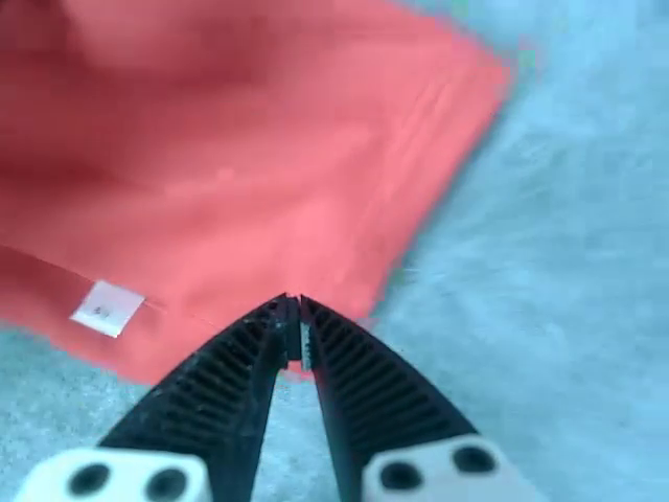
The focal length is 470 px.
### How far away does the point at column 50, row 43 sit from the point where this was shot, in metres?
0.162 m

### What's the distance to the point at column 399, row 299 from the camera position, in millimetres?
194 mm

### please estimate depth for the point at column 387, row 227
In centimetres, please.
18.3 cm

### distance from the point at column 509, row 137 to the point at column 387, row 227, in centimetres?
5.4 cm

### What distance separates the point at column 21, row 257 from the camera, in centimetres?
19.1 cm

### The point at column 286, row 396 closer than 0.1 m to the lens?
no

